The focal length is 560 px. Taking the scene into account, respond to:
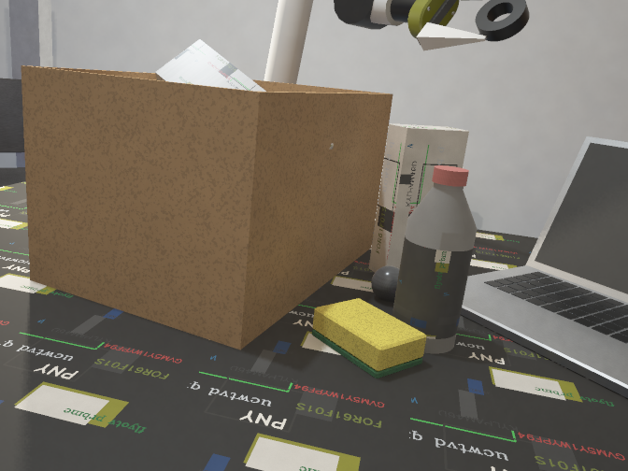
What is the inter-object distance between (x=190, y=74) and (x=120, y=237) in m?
0.21

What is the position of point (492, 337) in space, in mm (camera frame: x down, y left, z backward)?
(103, -179, -569)

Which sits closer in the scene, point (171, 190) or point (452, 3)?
point (171, 190)

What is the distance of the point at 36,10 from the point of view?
96.47 inches

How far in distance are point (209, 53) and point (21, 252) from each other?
32.6 centimetres

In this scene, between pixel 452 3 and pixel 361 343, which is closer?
pixel 361 343

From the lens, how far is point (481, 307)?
61.1 cm

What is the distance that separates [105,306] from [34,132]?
18.3cm

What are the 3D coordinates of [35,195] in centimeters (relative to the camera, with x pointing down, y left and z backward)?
(-4.0, 28.0, -54.5)

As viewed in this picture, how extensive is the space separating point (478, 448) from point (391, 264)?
0.32 m

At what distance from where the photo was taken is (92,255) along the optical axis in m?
0.53

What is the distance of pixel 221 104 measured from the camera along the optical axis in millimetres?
439

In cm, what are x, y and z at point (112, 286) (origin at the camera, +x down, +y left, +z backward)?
(5.0, 19.5, -53.0)

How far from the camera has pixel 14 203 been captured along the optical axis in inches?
33.52

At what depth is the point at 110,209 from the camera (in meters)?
0.51

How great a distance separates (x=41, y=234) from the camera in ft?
1.82

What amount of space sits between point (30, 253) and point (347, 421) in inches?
14.88

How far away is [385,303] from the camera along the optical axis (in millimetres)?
625

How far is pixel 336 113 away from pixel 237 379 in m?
0.29

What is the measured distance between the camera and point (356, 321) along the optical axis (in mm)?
499
